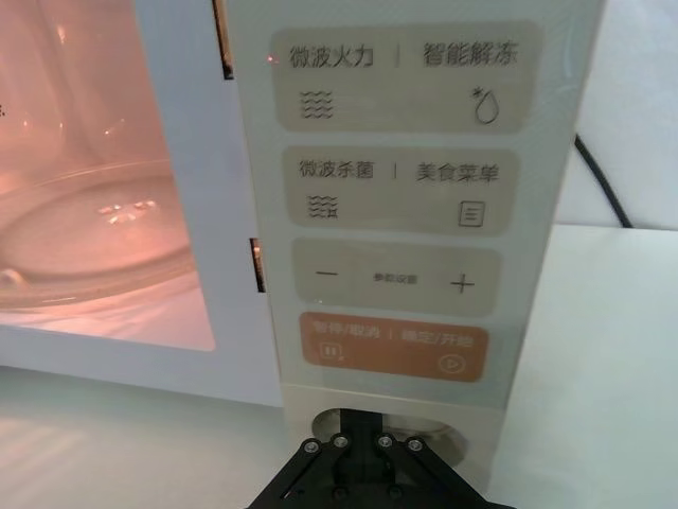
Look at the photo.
### How far from the button near x=440, y=438 is the control panel near x=392, y=211?
10.0 cm

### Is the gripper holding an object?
No, it doesn't appear to be holding anything.

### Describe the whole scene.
A light-coloured microwave with its door open is seen up close, with a warm glow and a round glass turntable inside on the left. Its control panel has grey-beige button areas and an orange one, marked with Chinese text and simple icons. A black gripper reaches in from the bottom, in front of a rounded opening at the bottom of the panel.

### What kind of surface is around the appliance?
The surface around it is plain and white.

### Measure how far point x=127, y=157 and the orange key near x=392, y=351 are from each other.
41.8 cm

